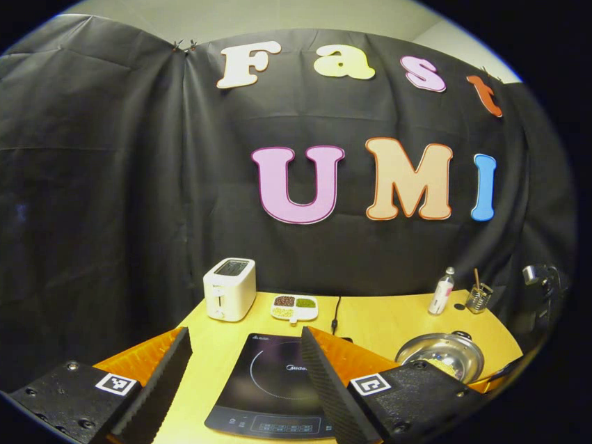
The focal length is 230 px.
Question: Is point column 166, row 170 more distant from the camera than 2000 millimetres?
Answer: no

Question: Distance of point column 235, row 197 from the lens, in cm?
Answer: It's roughly 79.6 centimetres from the lens.

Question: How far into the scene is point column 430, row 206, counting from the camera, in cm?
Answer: Roughly 70.4 centimetres.

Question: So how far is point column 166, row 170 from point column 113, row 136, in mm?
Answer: 293 millimetres or so.

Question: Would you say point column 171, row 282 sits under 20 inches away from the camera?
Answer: no

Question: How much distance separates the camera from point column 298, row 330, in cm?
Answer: I'd estimate 58.7 centimetres.

